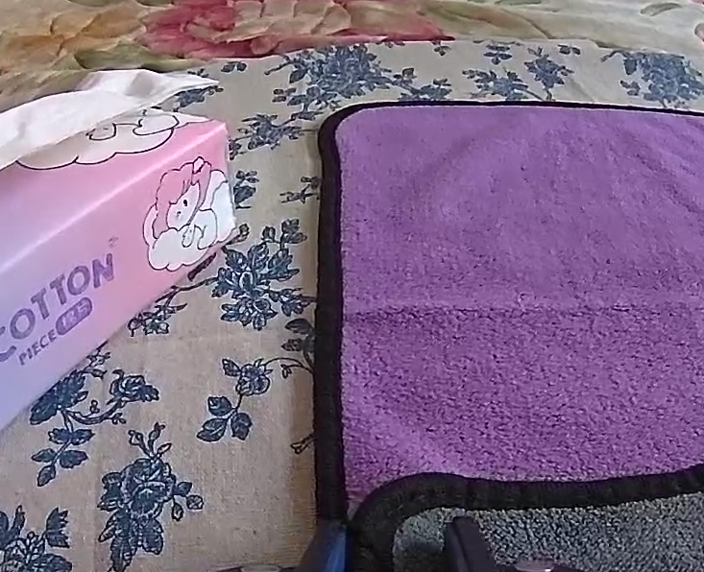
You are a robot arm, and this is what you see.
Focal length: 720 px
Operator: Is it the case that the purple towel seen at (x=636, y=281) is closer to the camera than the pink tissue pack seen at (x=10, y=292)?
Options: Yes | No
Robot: No
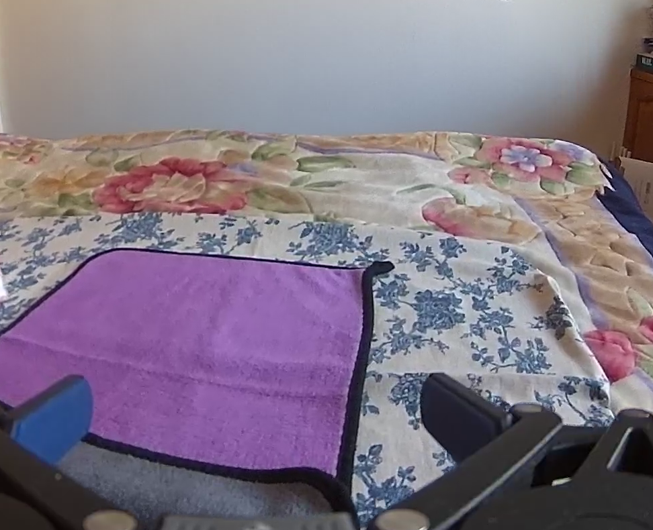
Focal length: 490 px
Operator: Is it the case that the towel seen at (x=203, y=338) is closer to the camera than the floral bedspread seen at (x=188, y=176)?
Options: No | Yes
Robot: Yes
